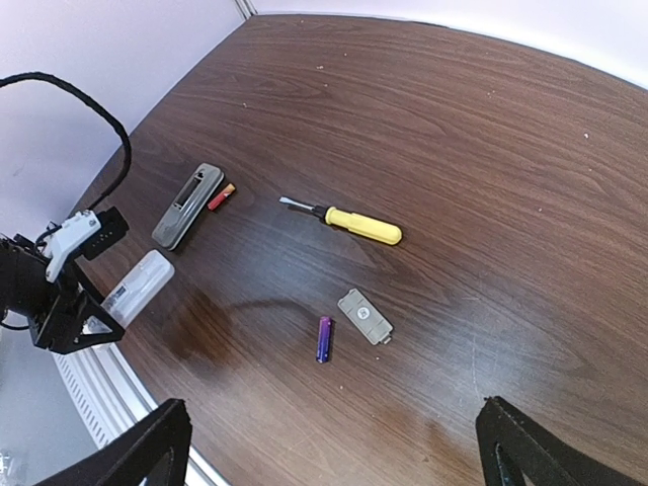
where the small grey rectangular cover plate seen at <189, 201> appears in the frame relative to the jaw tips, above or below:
above
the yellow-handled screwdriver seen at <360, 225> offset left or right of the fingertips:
1.2 inches to the right
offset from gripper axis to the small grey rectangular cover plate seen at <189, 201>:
7.5 inches to the left, 1.6 inches down
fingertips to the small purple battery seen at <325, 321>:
9.0 inches
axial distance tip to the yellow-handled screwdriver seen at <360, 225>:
10.3 inches
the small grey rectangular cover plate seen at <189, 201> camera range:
17.1 inches
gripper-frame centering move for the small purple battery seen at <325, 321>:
0.2 inches to the left, 4.4 inches down
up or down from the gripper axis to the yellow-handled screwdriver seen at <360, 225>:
down
